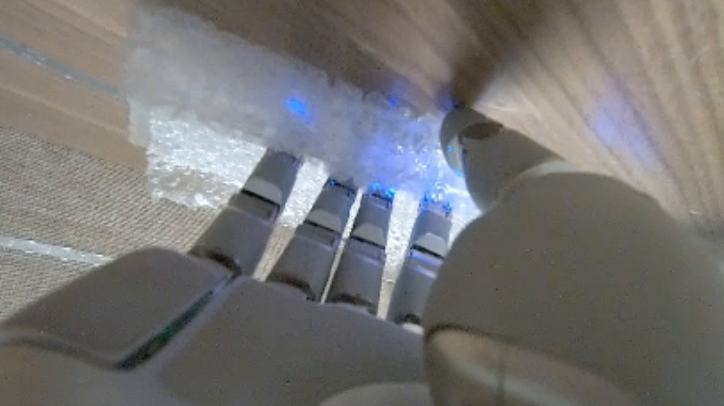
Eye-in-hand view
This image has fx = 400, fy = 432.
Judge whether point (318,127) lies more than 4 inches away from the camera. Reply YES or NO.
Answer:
YES.
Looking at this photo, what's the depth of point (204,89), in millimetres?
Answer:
About 124 millimetres.
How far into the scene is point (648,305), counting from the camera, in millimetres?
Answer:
About 46 millimetres.
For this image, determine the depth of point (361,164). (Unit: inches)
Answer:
About 5.1 inches.
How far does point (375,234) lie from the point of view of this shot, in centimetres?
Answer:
About 12.0 centimetres.
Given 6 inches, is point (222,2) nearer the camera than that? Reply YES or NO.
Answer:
YES.
